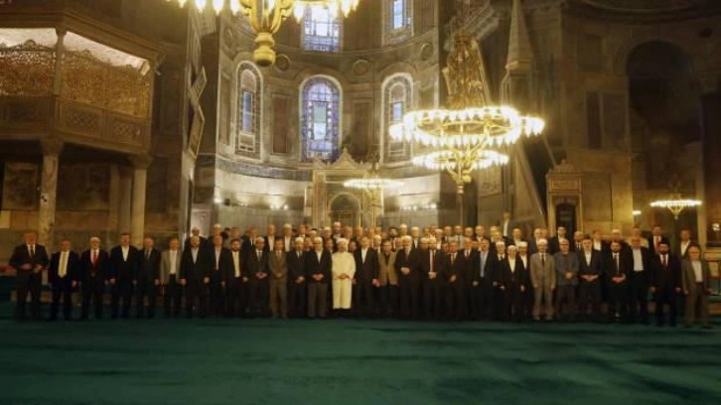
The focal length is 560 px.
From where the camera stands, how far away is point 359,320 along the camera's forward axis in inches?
371

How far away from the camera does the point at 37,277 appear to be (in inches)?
364

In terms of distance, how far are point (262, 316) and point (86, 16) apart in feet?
25.3

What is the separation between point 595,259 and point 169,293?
7.30 m

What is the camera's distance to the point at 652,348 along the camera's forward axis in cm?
677

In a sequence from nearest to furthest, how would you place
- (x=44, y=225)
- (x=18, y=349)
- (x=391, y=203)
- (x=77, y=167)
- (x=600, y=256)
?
(x=18, y=349)
(x=600, y=256)
(x=44, y=225)
(x=77, y=167)
(x=391, y=203)

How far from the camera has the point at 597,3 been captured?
15.7 m

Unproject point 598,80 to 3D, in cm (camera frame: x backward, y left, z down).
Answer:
(-1597, -682, -349)

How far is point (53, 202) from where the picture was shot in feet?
38.5

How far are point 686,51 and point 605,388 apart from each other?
49.8ft

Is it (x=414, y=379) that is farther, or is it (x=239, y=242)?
(x=239, y=242)

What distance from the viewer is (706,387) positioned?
480 cm

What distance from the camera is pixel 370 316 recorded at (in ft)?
32.2

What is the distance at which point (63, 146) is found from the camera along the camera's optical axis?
12.0 m

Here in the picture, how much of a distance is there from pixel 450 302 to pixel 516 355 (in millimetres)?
3477

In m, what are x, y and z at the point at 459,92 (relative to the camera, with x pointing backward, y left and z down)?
(-12.68, -2.25, -2.50)

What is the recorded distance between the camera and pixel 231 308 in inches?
380

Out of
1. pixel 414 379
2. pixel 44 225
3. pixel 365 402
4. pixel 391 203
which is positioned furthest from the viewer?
pixel 391 203

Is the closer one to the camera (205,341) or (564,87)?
(205,341)

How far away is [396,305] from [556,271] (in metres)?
2.81

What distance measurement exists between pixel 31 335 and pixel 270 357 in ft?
12.4

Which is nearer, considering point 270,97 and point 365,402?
point 365,402

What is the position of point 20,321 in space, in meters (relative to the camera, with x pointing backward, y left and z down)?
(-8.91, 5.44, 1.90)
